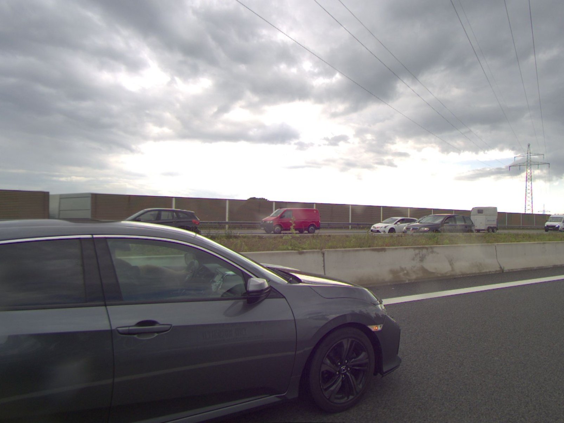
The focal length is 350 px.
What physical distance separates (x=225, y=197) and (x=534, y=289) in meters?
29.8

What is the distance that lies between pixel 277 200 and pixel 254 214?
2959 mm

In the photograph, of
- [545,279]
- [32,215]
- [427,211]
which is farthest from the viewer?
[427,211]

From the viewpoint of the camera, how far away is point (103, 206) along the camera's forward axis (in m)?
29.9

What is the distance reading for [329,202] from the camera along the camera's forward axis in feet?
131

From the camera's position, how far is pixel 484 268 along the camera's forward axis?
9301 millimetres

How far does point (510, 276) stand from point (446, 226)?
4452mm

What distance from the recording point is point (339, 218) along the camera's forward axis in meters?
40.5

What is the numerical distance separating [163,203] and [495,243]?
27862 millimetres

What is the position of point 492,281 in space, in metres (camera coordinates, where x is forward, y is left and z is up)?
(7.68, -4.88, -1.56)

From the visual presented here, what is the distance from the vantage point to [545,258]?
1087 cm

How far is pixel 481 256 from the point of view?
31.2 ft

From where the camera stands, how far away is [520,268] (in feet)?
31.9

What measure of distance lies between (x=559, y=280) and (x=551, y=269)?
176 centimetres

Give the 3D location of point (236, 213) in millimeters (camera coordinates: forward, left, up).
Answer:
(35018, 4485, -184)

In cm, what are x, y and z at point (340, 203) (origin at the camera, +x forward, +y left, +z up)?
(4060, -699, 88)

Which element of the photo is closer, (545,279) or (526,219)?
(545,279)

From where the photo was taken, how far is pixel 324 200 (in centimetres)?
3961

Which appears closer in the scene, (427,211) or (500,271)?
(500,271)

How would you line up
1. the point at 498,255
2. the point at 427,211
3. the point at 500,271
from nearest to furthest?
the point at 500,271, the point at 498,255, the point at 427,211

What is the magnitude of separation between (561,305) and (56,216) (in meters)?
32.0

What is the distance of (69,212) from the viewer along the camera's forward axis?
28912 mm

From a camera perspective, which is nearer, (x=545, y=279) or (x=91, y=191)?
(x=545, y=279)
